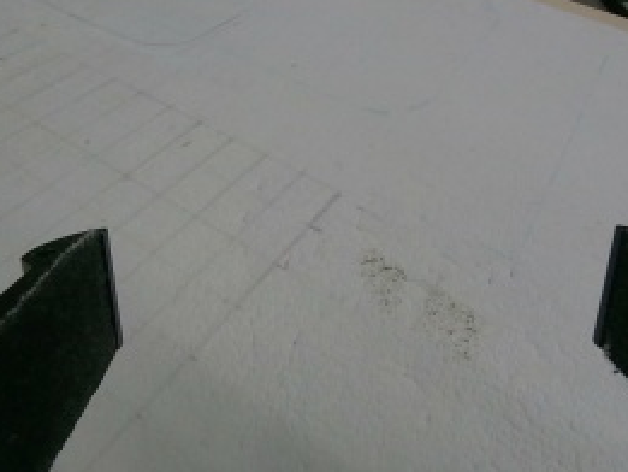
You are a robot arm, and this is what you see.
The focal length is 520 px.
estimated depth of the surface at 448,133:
26.1cm
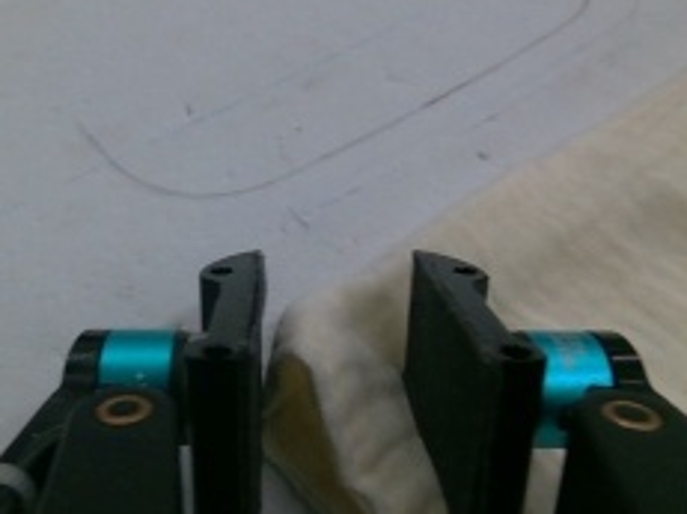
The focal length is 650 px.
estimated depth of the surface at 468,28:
17.2cm
